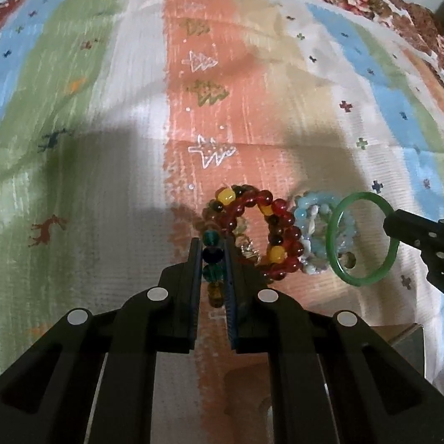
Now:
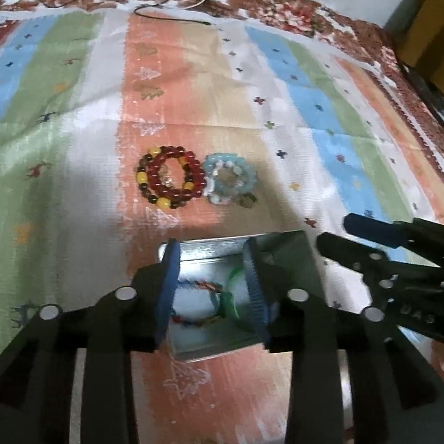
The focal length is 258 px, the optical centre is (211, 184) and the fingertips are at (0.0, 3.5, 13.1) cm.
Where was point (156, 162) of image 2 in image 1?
[230, 214]
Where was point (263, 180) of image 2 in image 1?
[362, 230]
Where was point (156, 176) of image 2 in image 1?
[232, 240]
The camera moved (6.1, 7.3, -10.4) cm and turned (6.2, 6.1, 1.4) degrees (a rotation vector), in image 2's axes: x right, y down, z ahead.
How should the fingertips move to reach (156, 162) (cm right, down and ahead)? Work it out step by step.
In image 1: (230, 214)
Lens distortion: small
Without the rotation = (230, 214) rotated by (-6.2, -6.1, -1.4) degrees = (204, 243)
Disparity in y = 243 - 162 = 81 px
Pixels from centre = 243 - 184 = 59 px
Depth = (focal length × move down - pixels from centre × move ahead) / disparity = (258 × 7.3 - 59 × (-10.4)) / 81 = (1883.4 - (-613.6)) / 81 = 2497 / 81 = 30.8 cm
Right of the camera ≈ -6.7 cm
Down from the camera ≈ -2.7 cm
From the fingertips = (right, down, depth) - fingertips = (-6.7, -2.7, 30.8) - (0.0, 3.5, 13.1) = (-6.7, -6.2, 17.7) cm
Between the fingers? no
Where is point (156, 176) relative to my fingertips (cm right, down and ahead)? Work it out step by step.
In image 1: (232, 240)
Lens distortion: small
Without the rotation = (232, 240) rotated by (-6.2, -6.1, -1.4) degrees = (206, 270)
Disparity in y = 270 - 176 = 94 px
Pixels from centre = 270 - 184 = 86 px
Depth = (focal length × move down - pixels from centre × move ahead) / disparity = (258 × 7.3 - 86 × (-10.4)) / 94 = (1883.4 - (-894.4)) / 94 = 2777.8 / 94 = 29.6 cm
Right of the camera = (x - centre x) × depth / focal length = (156 - 211) × 29.6 / 258 = -6.3 cm
Down from the camera = (y - centre y) × depth / focal length = (176 - 184) × 29.6 / 258 = -0.9 cm
From the fingertips = (right, down, depth) - fingertips = (-6.3, -0.9, 29.6) - (0.0, 3.5, 13.1) = (-6.3, -4.4, 16.5) cm
Between the fingers? no
